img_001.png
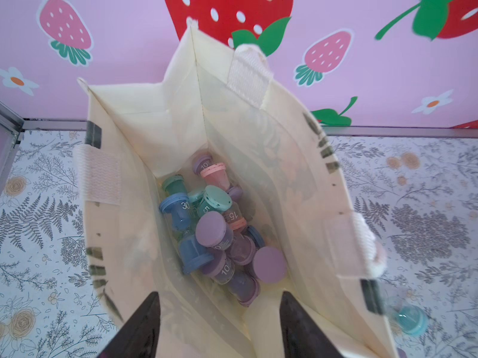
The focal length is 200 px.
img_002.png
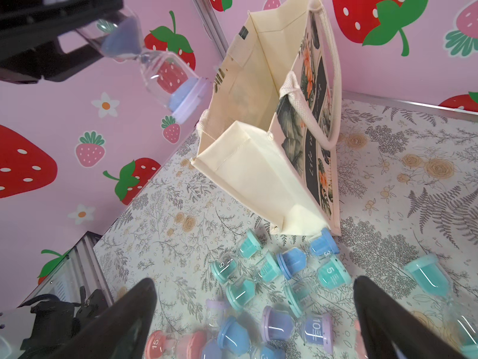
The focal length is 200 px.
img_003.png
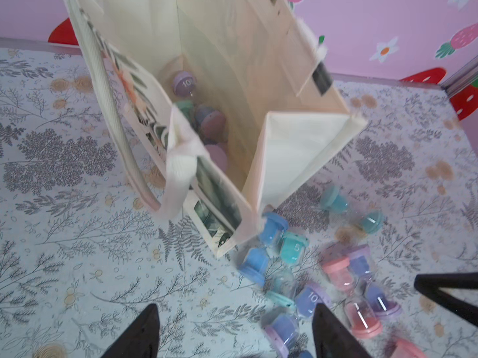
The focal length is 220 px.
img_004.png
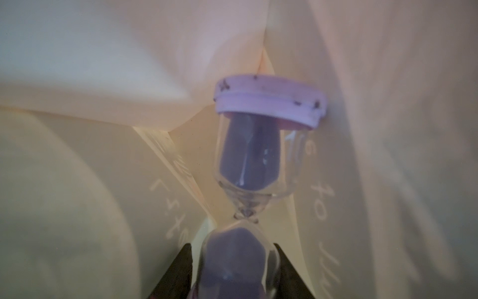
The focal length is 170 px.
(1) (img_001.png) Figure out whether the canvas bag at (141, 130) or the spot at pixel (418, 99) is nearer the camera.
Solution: That's the canvas bag at (141, 130).
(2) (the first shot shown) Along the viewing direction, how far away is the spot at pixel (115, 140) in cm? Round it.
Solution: Somewhere near 17 cm.
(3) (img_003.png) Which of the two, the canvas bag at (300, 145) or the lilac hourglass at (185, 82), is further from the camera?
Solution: Probably the lilac hourglass.
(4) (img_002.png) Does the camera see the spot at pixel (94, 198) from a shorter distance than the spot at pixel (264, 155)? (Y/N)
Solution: N
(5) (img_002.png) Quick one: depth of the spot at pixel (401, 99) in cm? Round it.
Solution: Looks like 44 cm.
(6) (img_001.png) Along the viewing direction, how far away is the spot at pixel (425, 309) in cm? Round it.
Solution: 35 cm from the camera.
